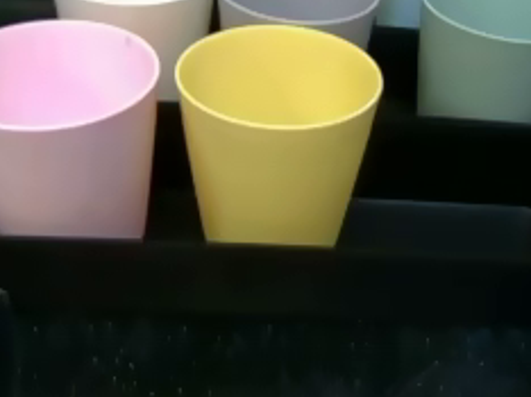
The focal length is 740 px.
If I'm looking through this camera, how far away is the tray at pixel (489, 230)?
335 millimetres
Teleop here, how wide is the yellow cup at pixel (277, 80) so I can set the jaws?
63 millimetres
